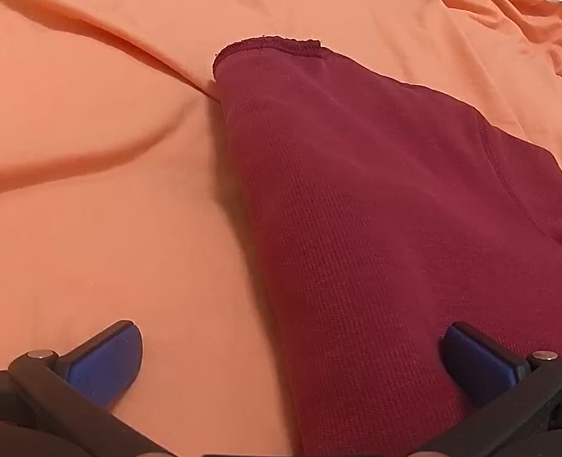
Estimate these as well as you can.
1. Could you estimate how far the orange bed seen at 36,35 is from the camera?
[1] 10.0 in
[2] 16.8 in
[3] 28.1 in
1
2. distance from camera to the surface at 156,11?
[1] 12.0 in
[2] 5.8 in
1
3. Estimate the distance between the camera and the surface at 2,166.
[1] 38.9 in
[2] 12.7 in
[3] 7.3 in
[4] 22.3 in
3
